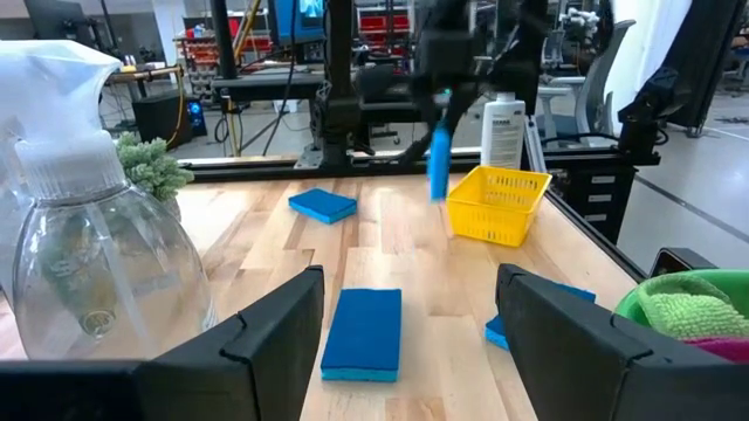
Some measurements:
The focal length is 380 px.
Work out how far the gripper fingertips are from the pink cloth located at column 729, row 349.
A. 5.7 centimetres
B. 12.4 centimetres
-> B
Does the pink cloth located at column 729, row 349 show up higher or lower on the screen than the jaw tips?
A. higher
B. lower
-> B
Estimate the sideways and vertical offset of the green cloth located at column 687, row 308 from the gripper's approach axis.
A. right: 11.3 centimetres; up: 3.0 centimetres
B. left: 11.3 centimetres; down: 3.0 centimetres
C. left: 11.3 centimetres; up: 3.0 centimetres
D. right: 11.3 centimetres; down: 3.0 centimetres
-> D
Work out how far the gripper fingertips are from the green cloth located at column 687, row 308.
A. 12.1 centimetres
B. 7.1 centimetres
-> A
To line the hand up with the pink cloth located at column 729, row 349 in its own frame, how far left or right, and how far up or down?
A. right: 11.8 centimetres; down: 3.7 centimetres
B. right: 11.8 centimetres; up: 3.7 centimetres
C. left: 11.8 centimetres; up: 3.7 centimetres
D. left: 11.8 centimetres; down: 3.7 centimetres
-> A
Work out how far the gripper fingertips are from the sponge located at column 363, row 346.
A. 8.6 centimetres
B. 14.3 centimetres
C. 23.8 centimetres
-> C
